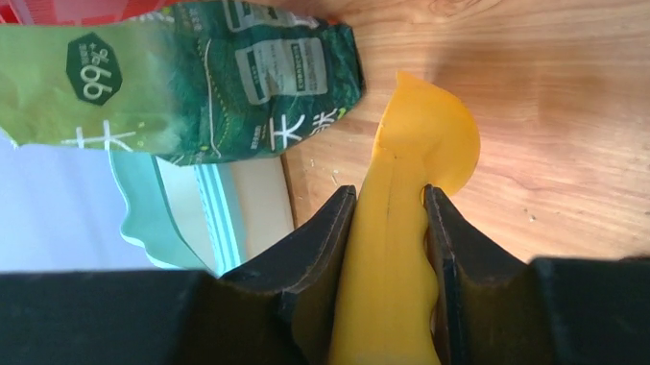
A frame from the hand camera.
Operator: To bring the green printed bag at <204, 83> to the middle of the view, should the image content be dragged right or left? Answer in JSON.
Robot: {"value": "right"}
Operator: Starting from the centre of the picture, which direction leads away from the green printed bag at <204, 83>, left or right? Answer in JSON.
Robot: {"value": "right"}
